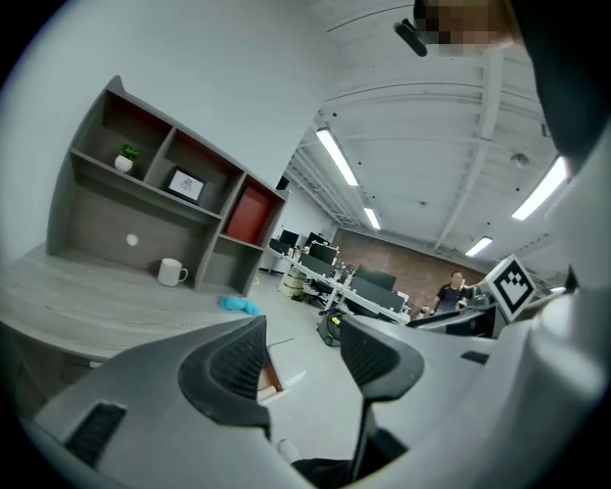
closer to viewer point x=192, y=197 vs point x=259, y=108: Point x=192, y=197.
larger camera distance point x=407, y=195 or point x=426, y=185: Point x=407, y=195.
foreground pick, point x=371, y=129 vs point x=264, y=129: Point x=264, y=129.
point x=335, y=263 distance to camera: 2.74 m.
